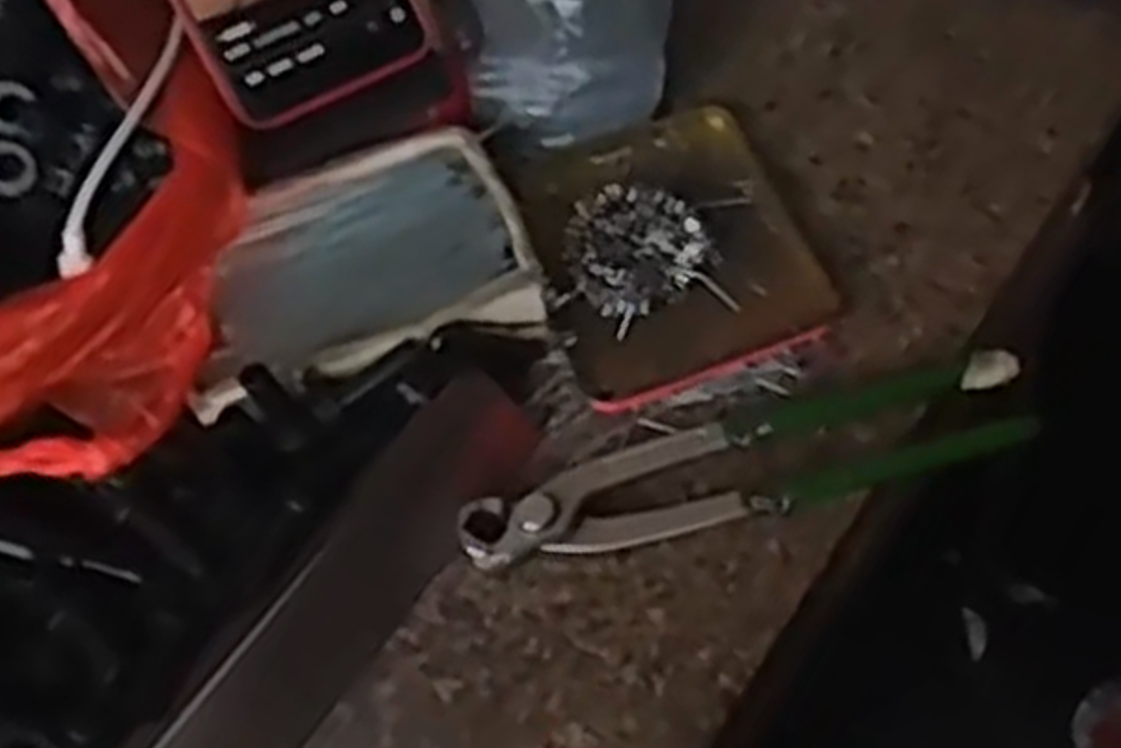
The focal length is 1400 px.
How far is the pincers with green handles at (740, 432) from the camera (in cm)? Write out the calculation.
Endpoints: (458, 546), (1033, 418)
Physical size ≈ 20.4 cm
Size in pixels = √((1033 − 458)² + (546 − 418)²) = 589 px
Distance from the camera = focal length × physical size ÷ size in pixels = 1400 × 20.4 ÷ 589 = 48.5 cm
